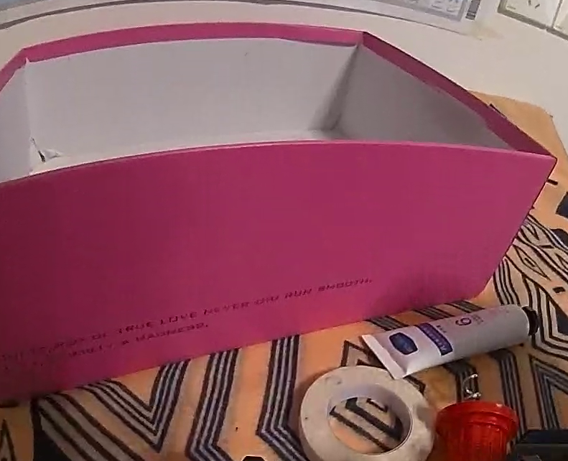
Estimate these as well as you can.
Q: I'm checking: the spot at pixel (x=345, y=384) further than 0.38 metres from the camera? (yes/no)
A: no
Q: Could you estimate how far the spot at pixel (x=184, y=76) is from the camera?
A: 0.353 metres
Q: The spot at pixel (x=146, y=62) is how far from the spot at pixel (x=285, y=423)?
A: 0.296 metres
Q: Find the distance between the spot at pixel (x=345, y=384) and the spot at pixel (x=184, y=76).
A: 0.284 metres
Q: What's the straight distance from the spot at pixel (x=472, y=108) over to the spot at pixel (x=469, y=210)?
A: 0.094 metres
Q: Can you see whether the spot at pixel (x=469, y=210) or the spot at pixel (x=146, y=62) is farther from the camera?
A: the spot at pixel (x=146, y=62)
